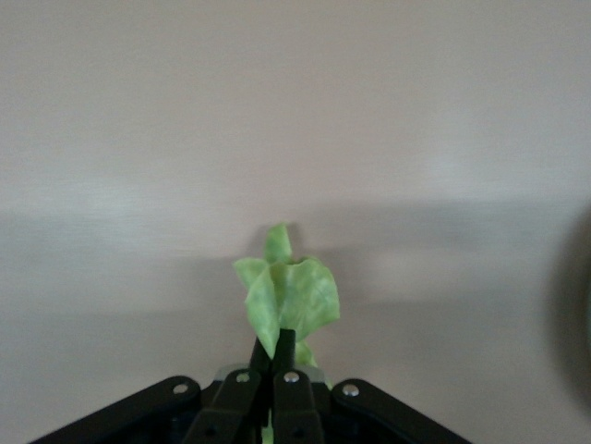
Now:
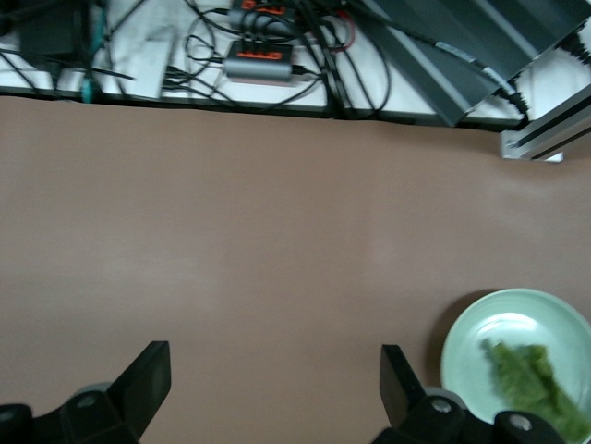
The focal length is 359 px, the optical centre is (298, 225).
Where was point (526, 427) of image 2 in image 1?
on the gripper
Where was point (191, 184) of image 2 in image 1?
out of view
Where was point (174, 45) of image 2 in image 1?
out of view
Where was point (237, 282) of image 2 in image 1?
[226, 176]
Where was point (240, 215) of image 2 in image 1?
[215, 34]
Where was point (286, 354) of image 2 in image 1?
[341, 310]
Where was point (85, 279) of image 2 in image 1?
out of view
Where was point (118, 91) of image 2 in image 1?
out of view
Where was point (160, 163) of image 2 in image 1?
out of view
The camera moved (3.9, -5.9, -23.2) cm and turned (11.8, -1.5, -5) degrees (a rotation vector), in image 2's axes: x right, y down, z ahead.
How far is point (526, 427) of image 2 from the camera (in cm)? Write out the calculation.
Match in image 1: it moves with the camera, so can't triangulate
Depth ≈ 9.3 cm
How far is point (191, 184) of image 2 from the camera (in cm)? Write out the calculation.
Match in image 1: out of view, so can't triangulate
Depth ≈ 47.0 cm
